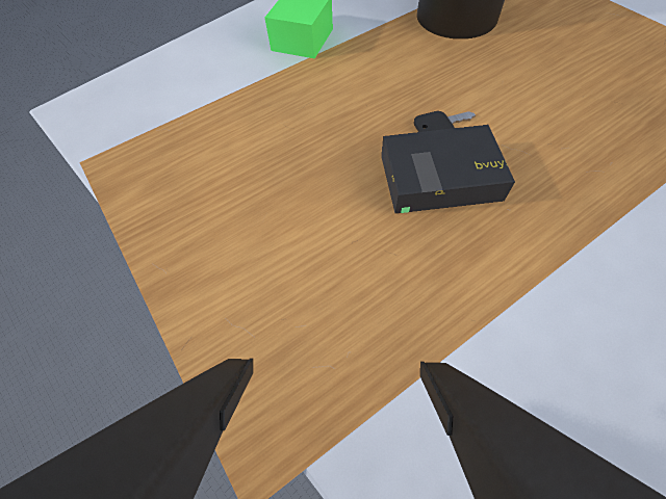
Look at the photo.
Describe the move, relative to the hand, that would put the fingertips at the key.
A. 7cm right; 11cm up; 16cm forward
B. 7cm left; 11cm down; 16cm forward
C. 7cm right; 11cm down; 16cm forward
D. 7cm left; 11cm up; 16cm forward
A. 7cm right; 11cm up; 16cm forward
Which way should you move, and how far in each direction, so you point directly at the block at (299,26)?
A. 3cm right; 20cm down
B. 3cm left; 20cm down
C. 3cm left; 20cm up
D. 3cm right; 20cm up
C. 3cm left; 20cm up
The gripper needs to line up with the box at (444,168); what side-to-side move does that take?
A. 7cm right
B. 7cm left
A. 7cm right
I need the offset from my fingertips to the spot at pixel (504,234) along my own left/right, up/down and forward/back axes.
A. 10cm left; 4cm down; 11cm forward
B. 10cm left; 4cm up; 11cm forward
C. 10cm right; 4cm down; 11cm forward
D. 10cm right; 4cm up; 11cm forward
D. 10cm right; 4cm up; 11cm forward
